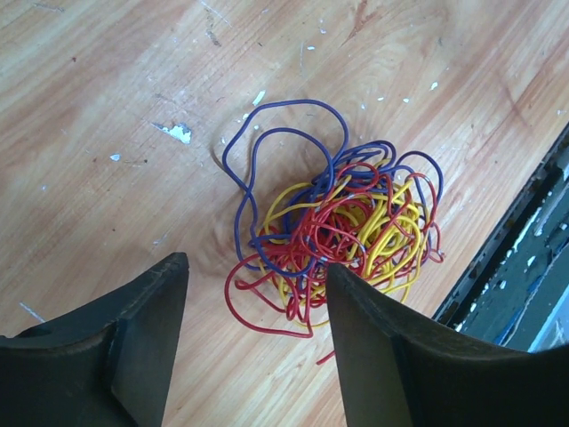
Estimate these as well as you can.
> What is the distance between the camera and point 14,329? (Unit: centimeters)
14.0 centimeters
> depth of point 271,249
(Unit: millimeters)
191 millimeters
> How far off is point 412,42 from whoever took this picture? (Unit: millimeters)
228 millimeters
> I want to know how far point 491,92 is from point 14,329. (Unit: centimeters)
31.4 centimeters
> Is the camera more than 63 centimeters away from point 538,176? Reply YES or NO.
NO
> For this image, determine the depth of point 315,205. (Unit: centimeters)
18.5 centimeters
